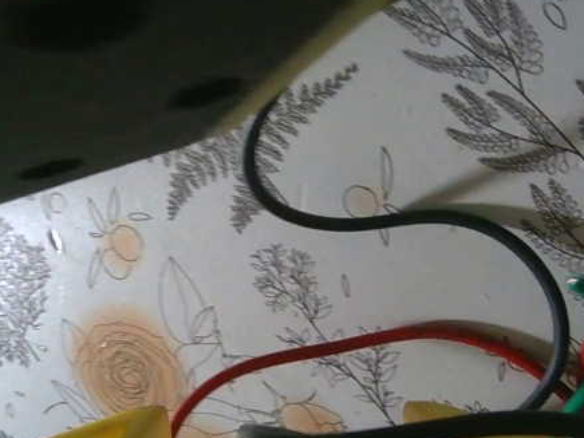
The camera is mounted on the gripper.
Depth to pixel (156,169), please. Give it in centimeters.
13.6
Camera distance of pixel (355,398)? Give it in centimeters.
13.7
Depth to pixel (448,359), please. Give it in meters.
0.127
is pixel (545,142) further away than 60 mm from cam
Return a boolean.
true
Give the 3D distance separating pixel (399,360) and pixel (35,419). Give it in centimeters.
12.8
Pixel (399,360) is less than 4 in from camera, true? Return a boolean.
false
